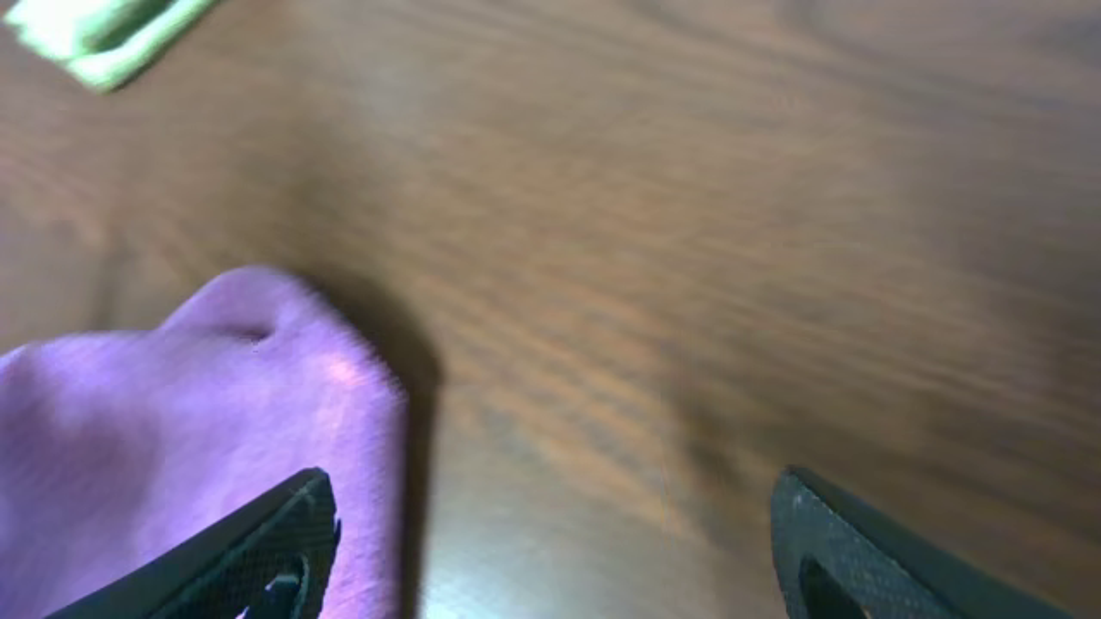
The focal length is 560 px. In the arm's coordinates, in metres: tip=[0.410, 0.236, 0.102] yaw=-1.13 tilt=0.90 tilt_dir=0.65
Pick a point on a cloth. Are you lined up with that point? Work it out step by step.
Cloth: at (190, 413)
Spot straight below the gripper: (626, 544)
Error right in the image ≈ -0.179 m
Error up in the image ≈ 0.049 m
Image right, in the arm's axes = (cos(yaw), sin(yaw)) = (cos(-1.13), sin(-1.13)) = (0.427, -0.904)
Image up, in the arm's axes = (-sin(yaw), cos(yaw)) = (0.904, 0.427)
Move = error right × image right + error up × image up = -0.179 × (0.427, -0.904) + 0.049 × (0.904, 0.427) = (-0.032, 0.183) m
Goal = tip + move = (0.410, 0.236) + (-0.032, 0.183) = (0.378, 0.419) m
Length of the move = √((-0.032)² + 0.183²) = 0.186 m
Lined up (within 0.02 m)? 0.186 ≥ 0.02, so no
